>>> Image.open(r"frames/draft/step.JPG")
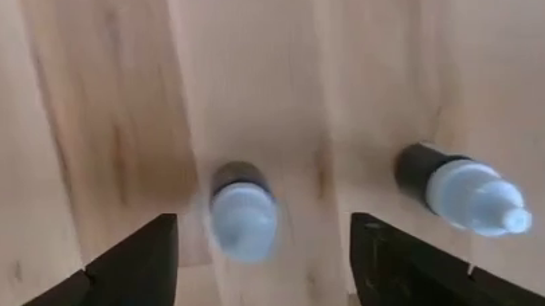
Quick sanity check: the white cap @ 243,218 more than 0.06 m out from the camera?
yes

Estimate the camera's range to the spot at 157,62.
about 0.133 m

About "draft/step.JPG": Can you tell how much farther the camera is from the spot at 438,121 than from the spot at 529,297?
about 0.081 m

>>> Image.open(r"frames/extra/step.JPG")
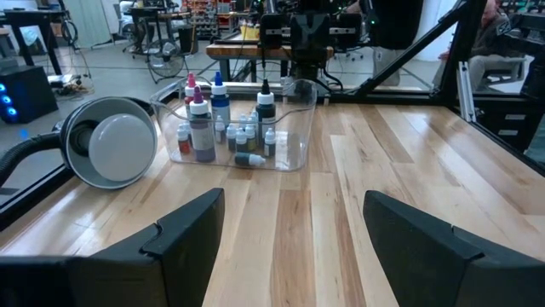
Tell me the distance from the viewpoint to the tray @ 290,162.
about 0.435 m

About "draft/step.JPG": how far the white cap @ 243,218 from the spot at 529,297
about 0.060 m

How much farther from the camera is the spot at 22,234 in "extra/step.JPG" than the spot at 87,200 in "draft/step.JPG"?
0.179 m

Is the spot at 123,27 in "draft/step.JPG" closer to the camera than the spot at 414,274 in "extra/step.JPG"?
no

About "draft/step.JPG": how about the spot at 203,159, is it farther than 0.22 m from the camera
no

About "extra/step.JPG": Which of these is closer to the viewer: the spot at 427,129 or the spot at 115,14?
the spot at 427,129

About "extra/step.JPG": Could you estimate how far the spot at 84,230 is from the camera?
about 0.321 m

